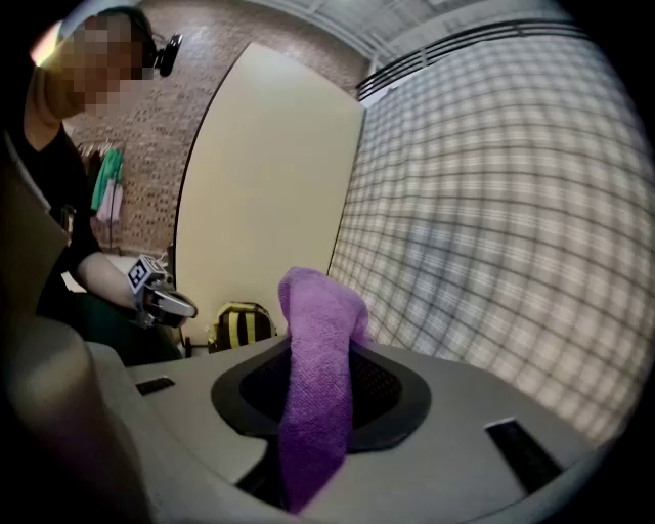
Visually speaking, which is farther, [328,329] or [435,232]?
[435,232]

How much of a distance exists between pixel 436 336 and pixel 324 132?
1.10 meters

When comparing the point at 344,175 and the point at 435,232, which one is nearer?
the point at 435,232

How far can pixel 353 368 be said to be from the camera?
3.25 inches

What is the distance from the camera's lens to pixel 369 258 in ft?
2.33

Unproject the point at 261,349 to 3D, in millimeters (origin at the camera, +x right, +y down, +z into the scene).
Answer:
(-36, 50, 76)

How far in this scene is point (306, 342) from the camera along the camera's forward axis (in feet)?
0.28

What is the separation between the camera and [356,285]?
772 millimetres

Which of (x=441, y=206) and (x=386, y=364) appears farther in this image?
(x=441, y=206)

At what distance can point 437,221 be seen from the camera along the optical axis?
0.43 m

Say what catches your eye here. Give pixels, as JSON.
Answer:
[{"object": "cloth", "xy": [318, 379]}]

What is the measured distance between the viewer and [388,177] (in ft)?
2.11

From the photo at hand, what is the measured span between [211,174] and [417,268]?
93.8 centimetres

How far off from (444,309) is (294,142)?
38.63 inches

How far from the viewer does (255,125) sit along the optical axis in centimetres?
57.3

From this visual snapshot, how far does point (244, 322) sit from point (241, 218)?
19.31 inches

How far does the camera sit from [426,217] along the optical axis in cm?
46.8

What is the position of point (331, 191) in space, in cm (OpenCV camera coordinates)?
(3.1, -41.3, 88.4)
